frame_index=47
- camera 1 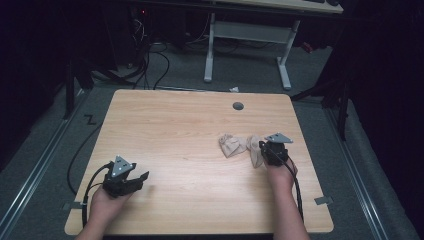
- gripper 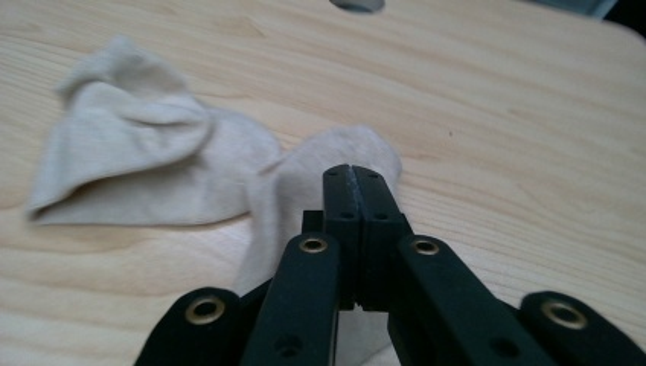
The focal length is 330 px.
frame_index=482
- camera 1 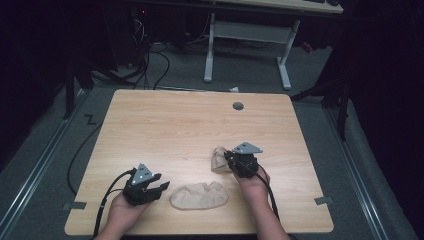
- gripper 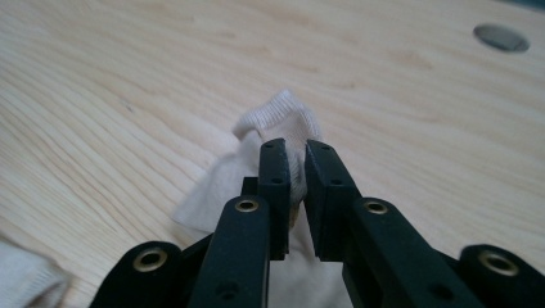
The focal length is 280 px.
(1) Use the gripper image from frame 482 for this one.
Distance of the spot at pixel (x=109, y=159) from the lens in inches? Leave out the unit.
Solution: 6.8
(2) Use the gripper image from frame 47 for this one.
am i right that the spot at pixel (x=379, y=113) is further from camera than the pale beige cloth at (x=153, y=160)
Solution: Yep
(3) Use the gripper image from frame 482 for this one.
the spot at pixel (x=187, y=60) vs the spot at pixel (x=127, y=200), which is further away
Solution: spot at pixel (x=187, y=60)
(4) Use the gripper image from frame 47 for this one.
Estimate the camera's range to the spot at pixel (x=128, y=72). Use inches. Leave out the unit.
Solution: 5.8
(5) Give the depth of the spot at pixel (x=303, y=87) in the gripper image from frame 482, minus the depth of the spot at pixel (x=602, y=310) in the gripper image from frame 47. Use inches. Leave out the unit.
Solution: 3.0
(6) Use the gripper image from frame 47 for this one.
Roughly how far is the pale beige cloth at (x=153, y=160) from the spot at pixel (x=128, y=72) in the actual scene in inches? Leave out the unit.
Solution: 1.9
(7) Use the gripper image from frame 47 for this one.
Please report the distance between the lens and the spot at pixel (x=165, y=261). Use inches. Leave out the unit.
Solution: 5.2
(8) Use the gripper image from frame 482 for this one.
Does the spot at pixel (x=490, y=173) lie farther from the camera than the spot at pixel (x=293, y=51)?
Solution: Nope
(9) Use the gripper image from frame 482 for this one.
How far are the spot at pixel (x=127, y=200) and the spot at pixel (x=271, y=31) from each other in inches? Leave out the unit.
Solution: 7.7
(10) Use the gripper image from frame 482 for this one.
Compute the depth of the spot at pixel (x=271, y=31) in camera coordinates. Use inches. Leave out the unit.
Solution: 10.4
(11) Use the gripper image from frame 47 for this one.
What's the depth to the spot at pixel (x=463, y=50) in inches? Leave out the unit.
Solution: 9.7
